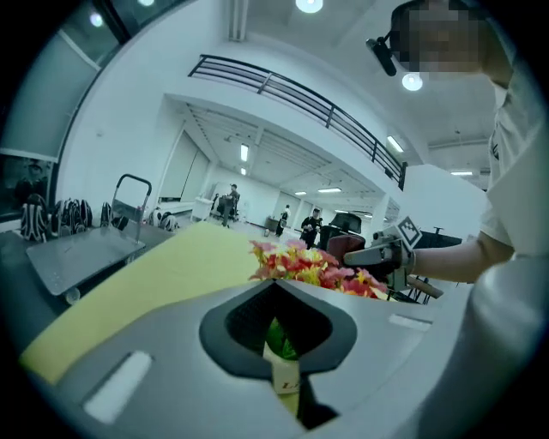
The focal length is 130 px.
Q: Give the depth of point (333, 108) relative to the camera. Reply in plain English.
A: 7.3 ft or so.
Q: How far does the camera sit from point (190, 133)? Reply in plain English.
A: 9.8 ft or so.
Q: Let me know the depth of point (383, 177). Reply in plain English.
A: About 8.6 ft from the camera.
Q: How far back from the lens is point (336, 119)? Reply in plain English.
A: 7.6 ft from the camera.
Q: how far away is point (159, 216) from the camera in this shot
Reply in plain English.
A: Roughly 7.9 ft.
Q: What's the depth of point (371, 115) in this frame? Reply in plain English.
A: Close to 8.9 ft.
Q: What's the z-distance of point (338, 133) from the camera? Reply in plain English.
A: Somewhere near 7.9 ft.
